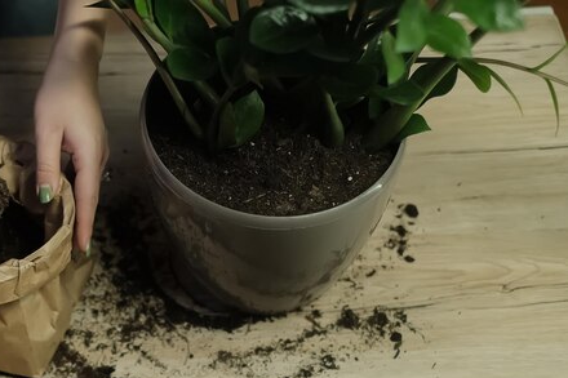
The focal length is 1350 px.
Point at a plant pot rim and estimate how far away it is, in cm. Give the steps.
Position in the image: (251, 217)
Endpoints: (150, 165), (375, 196)
Span in pixels = √((375 - 150)² + (196 - 165)²) = 227 px
Actual span ≈ 20.5 cm
Distance = focal length · actual span / span in pixels = 1350 · 20.5 / 227 = 121.9 cm
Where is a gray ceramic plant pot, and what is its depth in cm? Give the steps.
Position in the image: (258, 241)
Endpoints: (168, 234), (359, 249)
Span in pixels = √((359 - 168)² + (249 - 234)²) = 192 px
Actual span ≈ 18.1 cm
Distance = focal length · actual span / span in pixels = 1350 · 18.1 / 192 = 127.3 cm
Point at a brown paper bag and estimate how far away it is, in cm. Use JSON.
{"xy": [0, 289], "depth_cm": 124.9}
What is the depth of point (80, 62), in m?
1.32
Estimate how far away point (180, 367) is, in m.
1.36
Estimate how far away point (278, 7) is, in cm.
108.0
